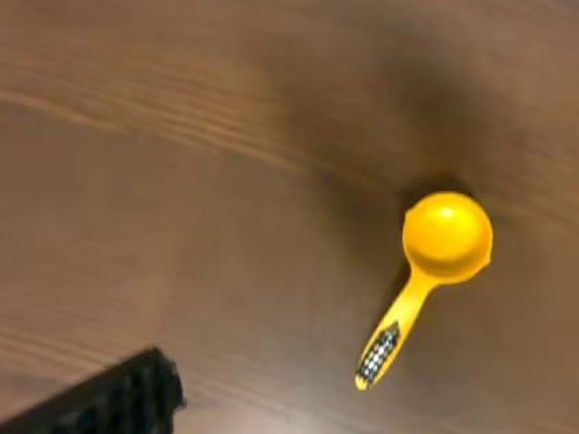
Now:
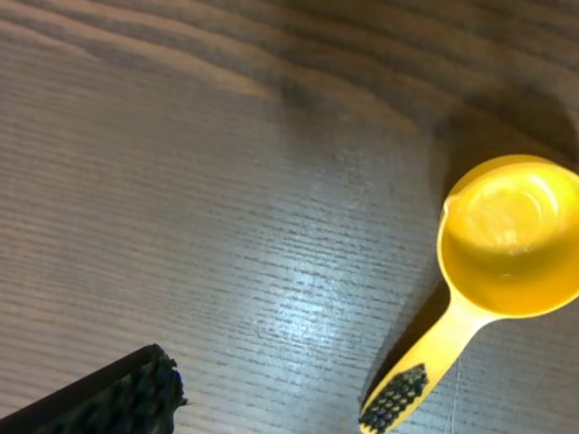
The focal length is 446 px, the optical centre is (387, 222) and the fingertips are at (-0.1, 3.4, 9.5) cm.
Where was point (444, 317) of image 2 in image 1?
[408, 285]
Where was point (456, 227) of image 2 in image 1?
[413, 230]
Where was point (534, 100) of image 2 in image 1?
[448, 179]
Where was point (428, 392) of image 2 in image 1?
[401, 343]
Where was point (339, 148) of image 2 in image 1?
[344, 201]
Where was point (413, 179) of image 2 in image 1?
[387, 220]
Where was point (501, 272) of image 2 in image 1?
[439, 256]
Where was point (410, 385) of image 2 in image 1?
[389, 340]
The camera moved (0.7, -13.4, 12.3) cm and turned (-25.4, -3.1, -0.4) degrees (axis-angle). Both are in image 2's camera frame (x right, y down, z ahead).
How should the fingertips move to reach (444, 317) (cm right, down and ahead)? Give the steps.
Match in image 1: (408, 285)
Lens distortion: small
Without the rotation = (408, 285) rotated by (25.4, 3.1, 0.4) degrees = (434, 83)
Shift in y = 83 − 317 = -234 px
Pixels from centre = 83 − 222 = -139 px
Depth = (focal length × move down − pixels from centre × move ahead) ÷ shift = (446 × (-13.4) − (-139) × 12.3) ÷ (-234) = (-5976.4 − (-1709.7)) ÷ (-234) = -4266.7 ÷ (-234) = 18.2 cm
Right of the camera = (x − centre x) × depth ÷ focal length = (444 − 387) × 18.2 ÷ 446 = 2.3 cm
Down from the camera = (y − centre y) × depth ÷ focal length = (317 − 222) × 18.2 ÷ 446 = 3.9 cm
Offset = (right, down, depth) − fingertips = (2.3, 3.9, 18.2) − (-0.1, 3.4, 9.5) = (2.4, 0.5, 8.7) cm
Between the fingers? no
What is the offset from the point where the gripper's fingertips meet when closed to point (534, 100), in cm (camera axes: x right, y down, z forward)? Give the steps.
Match in image 1: (448, 179)
Lens distortion: small
Without the rotation = (448, 179) rotated by (25.4, 3.1, 0.4) degrees = (486, -46)
Shift in y = -46 − 100 = -146 px
Pixels from centre = -46 − 222 = -268 px
Depth = (focal length × move down − pixels from centre × move ahead) ÷ shift = (446 × (-13.4) − (-268) × 12.3) ÷ (-146) = (-5976.4 − (-3296.4)) ÷ (-146) = -2680 ÷ (-146) = 18.4 cm
Right of the camera = (x − centre x) × depth ÷ focal length = (534 − 387) × 18.4 ÷ 446 = 6.1 cm
Down from the camera = (y − centre y) × depth ÷ focal length = (100 − 222) × 18.4 ÷ 446 = -5.0 cm
Offset = (right, down, depth) − fingertips = (6.1, -5.0, 18.4) − (-0.1, 3.4, 9.5) = (6.2, -8.4, 8.9) cm
Between the fingers? no
